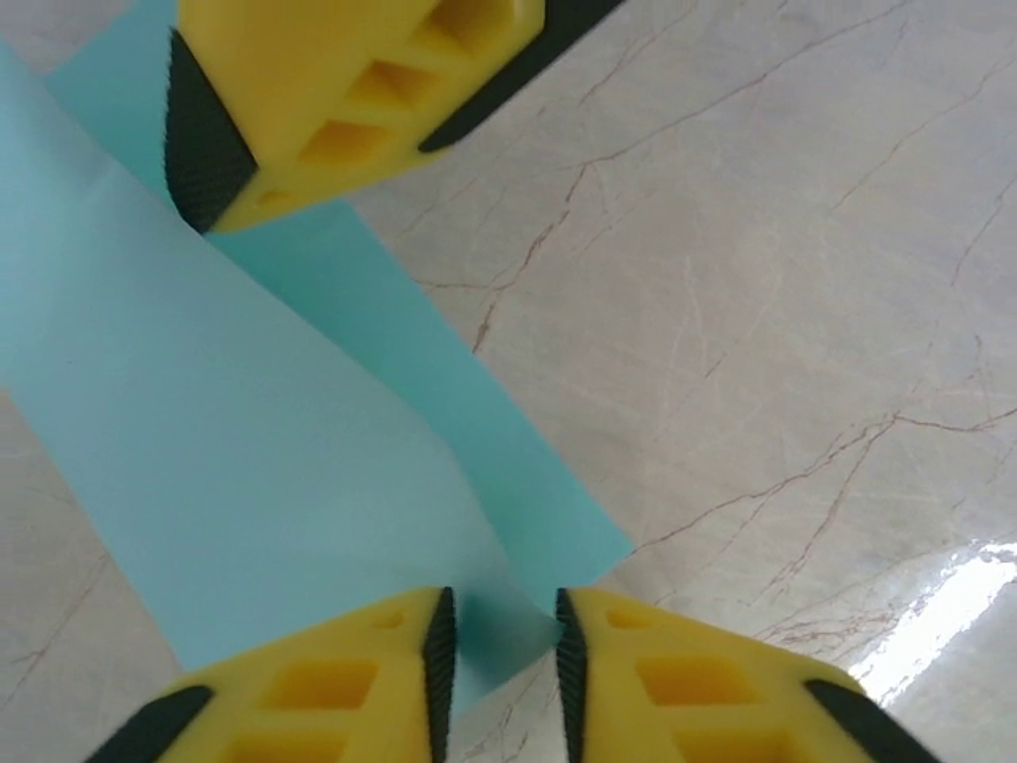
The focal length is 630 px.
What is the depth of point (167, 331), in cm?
15.1
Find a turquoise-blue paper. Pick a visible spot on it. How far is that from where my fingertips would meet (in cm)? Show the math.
Where the fingertips would meet: at (504, 619), depth ≈ 9.3 cm
Turquoise-blue paper: at (288, 453), depth ≈ 14.1 cm
Forward = object depth - fingertip depth = 14.1 - 9.3 = 4.8 cm
Right of the fingertips ≈ -4.8 cm
Down from the fingertips ≈ -1.9 cm
Total distance = √(forward² + right² + down²) = √(4.8² + (-4.8)² + (-1.9)²) = 7.0 cm
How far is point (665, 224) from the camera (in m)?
0.14
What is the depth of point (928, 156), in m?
0.14
